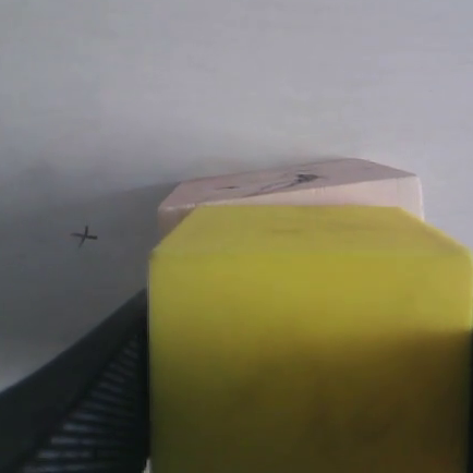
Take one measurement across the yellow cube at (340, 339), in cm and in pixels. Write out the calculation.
True size ≈ 5.6 cm
Edge pixels: (150, 339), (470, 339)
Size in pixels = 470 - 150 = 320 px
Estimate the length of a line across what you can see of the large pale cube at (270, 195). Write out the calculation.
True size ≈ 7.6 cm
Edge pixels: (161, 203), (420, 185)
Size in pixels = √((420 - 161)² + (203 - 185)²) = 260 px
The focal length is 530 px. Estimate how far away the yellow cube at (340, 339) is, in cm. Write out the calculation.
Distance from the camera = focal length · true size / size in pixels = 530 · 5.6 / 320 = 9.3 cm
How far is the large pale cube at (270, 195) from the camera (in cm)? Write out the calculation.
Distance from the camera = focal length · true size / size in pixels = 530 · 7.6 / 260 = 15.5 cm
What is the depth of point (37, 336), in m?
0.225
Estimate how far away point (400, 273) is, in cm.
9.3
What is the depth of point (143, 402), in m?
0.098
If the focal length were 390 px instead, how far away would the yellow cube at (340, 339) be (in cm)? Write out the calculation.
Distance from the camera = focal length · true size / size in pixels = 390 · 5.6 / 320 = 6.8 cm
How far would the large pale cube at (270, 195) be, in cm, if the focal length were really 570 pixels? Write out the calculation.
Distance from the camera = focal length · true size / size in pixels = 570 · 7.6 / 260 = 16.7 cm
